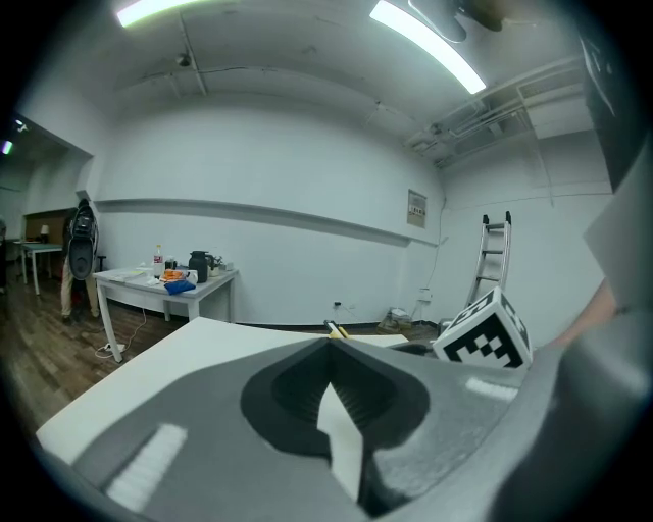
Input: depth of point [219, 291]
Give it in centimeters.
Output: approx. 145.4 cm
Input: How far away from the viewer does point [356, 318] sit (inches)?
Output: approx. 80.1 in
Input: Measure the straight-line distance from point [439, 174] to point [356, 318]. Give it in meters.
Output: approx. 2.739 m
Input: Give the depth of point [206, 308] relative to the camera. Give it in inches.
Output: approx. 55.9 in
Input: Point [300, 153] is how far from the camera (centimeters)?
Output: approx. 149.6 cm
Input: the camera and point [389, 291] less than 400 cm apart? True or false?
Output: true
